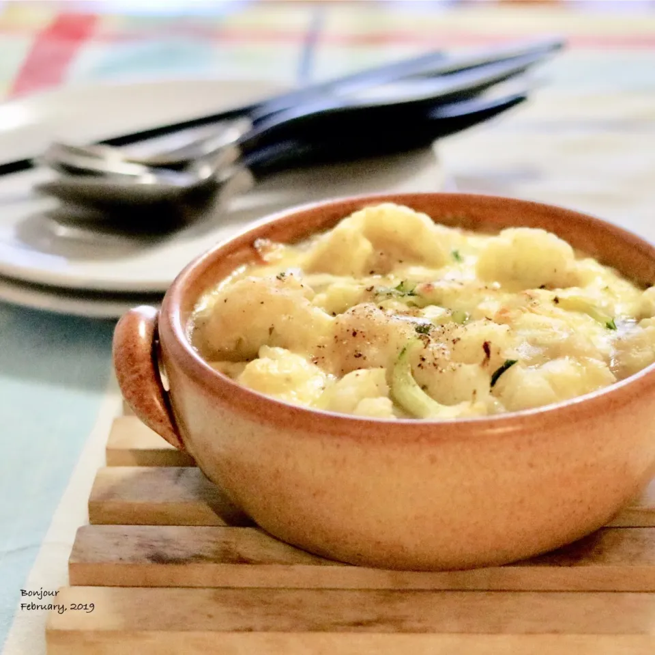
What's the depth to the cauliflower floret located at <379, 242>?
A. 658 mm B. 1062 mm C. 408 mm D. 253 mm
C.
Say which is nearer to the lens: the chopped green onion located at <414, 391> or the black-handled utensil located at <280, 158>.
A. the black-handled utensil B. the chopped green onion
B.
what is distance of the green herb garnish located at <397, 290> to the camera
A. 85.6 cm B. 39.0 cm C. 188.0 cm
B.
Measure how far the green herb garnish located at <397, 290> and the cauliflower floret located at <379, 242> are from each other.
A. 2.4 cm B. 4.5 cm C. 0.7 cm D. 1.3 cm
A.
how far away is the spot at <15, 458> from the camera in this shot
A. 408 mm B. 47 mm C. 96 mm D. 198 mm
A.
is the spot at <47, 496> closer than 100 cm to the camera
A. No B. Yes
B.
